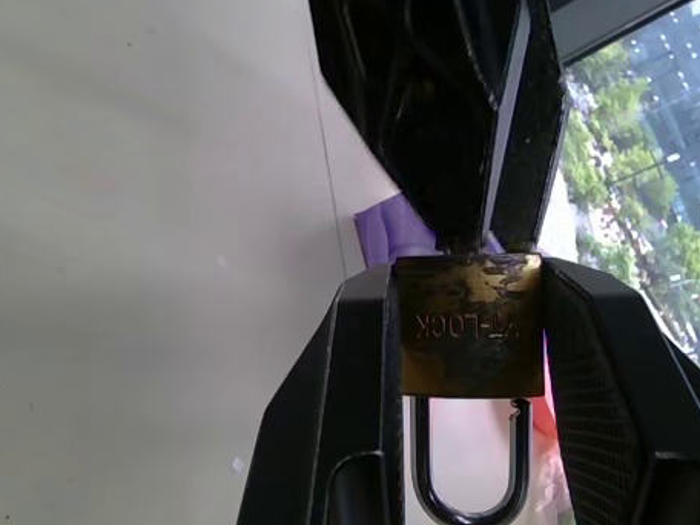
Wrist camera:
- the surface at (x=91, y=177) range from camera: 0.246 meters
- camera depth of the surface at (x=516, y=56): 0.086 meters
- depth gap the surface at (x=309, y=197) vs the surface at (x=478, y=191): 0.274 meters
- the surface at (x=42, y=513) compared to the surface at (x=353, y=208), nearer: The surface at (x=42, y=513)
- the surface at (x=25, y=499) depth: 0.179 meters
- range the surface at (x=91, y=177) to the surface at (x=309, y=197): 0.151 meters
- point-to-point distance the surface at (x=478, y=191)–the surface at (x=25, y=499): 0.162 meters
